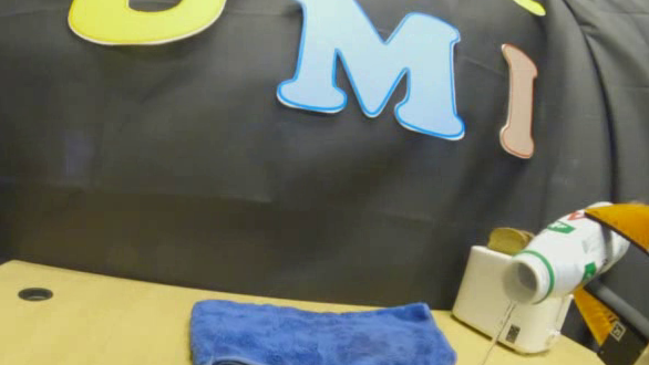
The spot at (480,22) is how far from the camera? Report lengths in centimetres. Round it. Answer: 79
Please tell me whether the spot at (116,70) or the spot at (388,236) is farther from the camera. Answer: spot at (388,236)
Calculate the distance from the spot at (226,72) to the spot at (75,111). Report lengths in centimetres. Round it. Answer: 29
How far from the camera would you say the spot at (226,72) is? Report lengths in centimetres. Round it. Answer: 63
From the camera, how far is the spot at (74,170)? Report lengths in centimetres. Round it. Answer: 54
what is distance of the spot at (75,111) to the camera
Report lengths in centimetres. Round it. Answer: 53
